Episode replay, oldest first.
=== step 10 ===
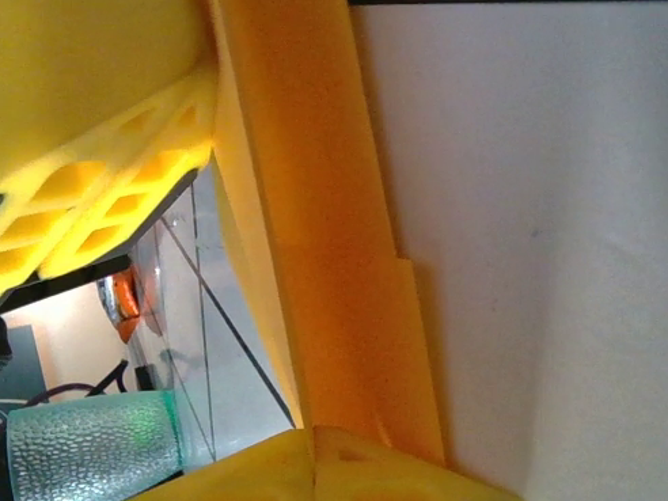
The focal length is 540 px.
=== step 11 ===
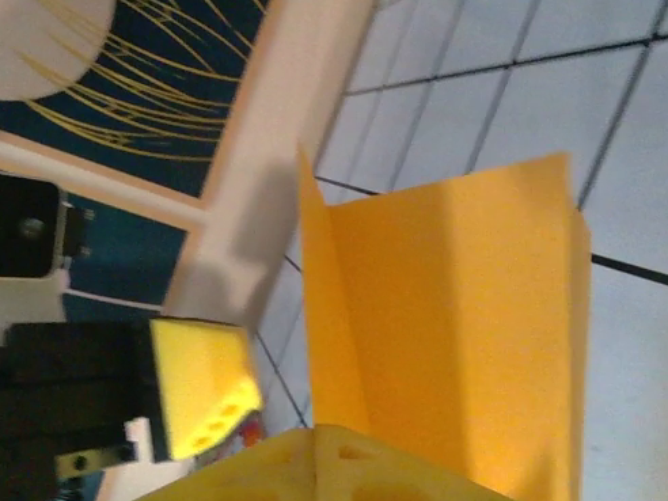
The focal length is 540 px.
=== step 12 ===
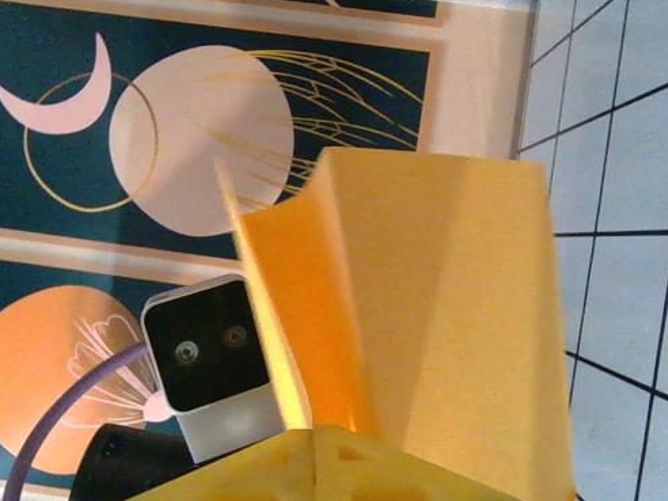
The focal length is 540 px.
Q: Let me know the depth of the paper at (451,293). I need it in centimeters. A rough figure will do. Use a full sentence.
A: The camera sees the paper at (451,293) at a depth of 14cm.
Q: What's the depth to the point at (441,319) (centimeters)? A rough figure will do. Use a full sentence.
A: The point at (441,319) has a depth from the camera of 13cm.
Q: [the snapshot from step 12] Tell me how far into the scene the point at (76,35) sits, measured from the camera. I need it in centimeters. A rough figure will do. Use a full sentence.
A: From where the picture was taken, the point at (76,35) is about 71cm away.
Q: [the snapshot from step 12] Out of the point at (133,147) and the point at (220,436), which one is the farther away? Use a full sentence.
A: Depth comparison of the point at (133,147) and the point at (220,436): the farther is the point at (133,147).
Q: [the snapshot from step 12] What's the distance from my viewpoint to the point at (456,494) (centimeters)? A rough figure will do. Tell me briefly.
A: The scene depth at the point at (456,494) is 7cm.
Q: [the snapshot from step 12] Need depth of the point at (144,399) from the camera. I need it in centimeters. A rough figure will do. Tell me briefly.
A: The depth of the point at (144,399) is 70cm.
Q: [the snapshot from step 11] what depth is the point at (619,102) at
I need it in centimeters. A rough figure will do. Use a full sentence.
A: The distance between the camera and the point at (619,102) comes out to 25cm.
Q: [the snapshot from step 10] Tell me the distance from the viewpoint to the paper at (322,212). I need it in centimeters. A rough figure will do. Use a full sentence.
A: From where the picture was taken, the paper at (322,212) is about 9cm away.
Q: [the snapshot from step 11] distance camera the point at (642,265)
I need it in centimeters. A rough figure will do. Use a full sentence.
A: The estimated depth of the point at (642,265) from the camera is 22cm.
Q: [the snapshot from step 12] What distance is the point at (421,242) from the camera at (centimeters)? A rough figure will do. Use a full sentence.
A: The distance between the lens and the point at (421,242) is 13cm.
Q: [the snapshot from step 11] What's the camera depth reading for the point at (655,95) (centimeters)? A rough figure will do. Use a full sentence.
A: The image puts the point at (655,95) at a depth of 24cm.
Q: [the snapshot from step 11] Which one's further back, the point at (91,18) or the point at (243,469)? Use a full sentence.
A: Between the point at (243,469) and the point at (91,18), the one that lies farther from the camera is the point at (91,18).
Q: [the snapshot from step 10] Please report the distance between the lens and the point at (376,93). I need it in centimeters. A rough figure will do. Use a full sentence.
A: The camera sees the point at (376,93) at a depth of 8cm.
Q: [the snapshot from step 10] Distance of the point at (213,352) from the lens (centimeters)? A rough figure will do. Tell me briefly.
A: From the lens, the point at (213,352) is about 21cm away.
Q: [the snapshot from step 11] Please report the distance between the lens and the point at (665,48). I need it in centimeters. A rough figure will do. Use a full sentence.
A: The z-distance from the camera to the point at (665,48) is 24cm.
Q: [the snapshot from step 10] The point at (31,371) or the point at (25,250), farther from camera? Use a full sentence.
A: For the point at (31,371) versus the point at (25,250), the deeper object is the point at (31,371).
